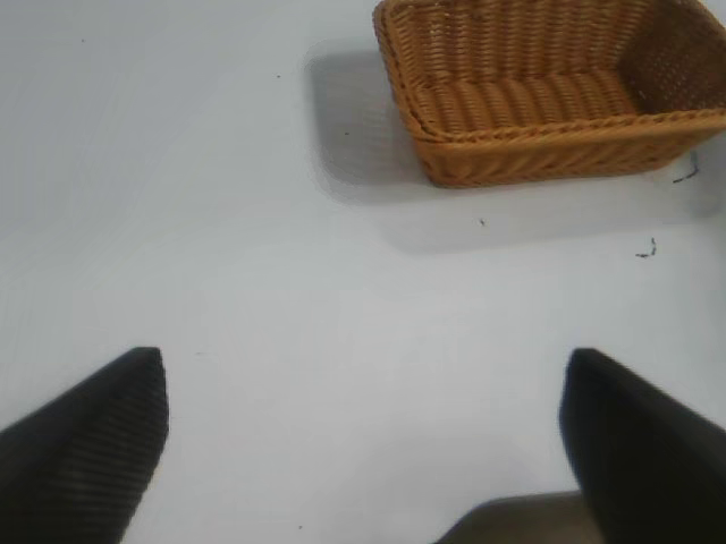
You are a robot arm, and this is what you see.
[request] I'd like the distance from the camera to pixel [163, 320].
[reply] That's 37.2 cm.
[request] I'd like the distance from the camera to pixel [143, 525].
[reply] That's 30.3 cm.
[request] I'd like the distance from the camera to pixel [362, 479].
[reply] That's 31.7 cm.
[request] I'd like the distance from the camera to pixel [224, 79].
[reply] That's 50.8 cm.
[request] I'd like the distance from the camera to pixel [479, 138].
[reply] That's 37.0 cm.
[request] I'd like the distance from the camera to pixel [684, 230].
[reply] That's 42.4 cm.
